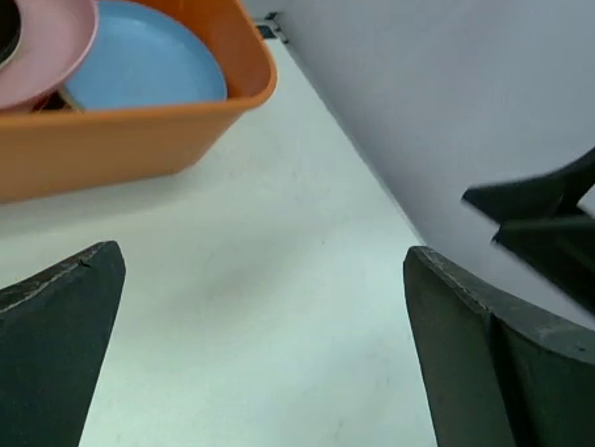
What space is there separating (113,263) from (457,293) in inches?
3.65

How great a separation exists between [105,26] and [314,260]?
383 millimetres

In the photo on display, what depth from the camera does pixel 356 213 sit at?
0.783 meters

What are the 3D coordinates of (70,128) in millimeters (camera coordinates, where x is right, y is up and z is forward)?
(-178, 75, 393)

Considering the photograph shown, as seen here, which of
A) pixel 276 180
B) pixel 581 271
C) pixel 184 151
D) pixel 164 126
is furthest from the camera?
pixel 276 180

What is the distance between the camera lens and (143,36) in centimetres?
60.3

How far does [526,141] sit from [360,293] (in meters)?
0.330

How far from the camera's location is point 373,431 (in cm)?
60.6

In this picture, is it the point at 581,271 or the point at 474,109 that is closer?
the point at 581,271

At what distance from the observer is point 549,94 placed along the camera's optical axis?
71.5 cm

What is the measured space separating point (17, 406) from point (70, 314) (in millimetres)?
25

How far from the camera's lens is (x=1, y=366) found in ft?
0.287

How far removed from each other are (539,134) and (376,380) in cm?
41.4

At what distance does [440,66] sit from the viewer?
0.799 metres

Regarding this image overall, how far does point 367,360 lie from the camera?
2.141ft

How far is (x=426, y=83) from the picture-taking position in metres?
0.822

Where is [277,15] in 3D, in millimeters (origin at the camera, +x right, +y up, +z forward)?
(-38, 398, 964)

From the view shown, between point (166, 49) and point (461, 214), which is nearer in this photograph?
point (166, 49)

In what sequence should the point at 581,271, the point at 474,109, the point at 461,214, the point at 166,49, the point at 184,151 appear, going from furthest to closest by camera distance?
the point at 461,214, the point at 474,109, the point at 166,49, the point at 184,151, the point at 581,271

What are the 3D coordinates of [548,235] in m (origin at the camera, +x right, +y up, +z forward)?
(0.155, -0.007, 0.324)

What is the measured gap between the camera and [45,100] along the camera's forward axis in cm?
48.6

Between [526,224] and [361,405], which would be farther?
[361,405]

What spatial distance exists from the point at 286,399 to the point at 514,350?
51.2 cm
